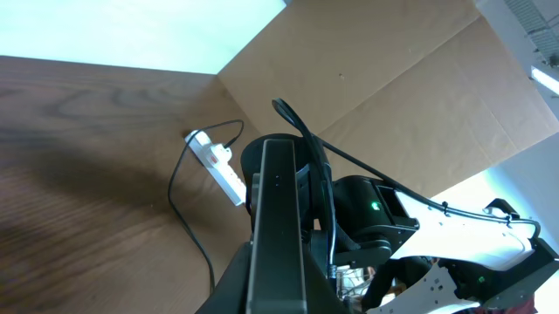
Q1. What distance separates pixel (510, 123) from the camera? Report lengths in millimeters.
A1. 853

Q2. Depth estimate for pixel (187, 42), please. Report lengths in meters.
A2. 0.753

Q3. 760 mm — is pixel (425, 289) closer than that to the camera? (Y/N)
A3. Y

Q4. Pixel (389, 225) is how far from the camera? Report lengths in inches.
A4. 9.9

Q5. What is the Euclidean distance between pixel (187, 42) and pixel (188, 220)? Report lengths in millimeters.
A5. 485

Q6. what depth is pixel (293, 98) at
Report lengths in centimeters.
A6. 102.0

